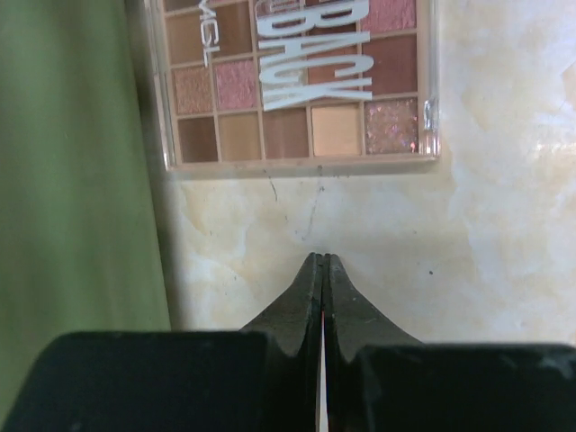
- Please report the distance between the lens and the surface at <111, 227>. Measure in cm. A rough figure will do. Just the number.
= 14
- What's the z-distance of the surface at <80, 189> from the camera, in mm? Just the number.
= 134
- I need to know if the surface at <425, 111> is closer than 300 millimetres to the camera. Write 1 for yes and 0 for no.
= 1
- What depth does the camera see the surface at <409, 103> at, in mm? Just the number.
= 125
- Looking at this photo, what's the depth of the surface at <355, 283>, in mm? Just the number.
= 148
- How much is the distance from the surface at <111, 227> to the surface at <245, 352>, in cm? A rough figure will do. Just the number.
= 12
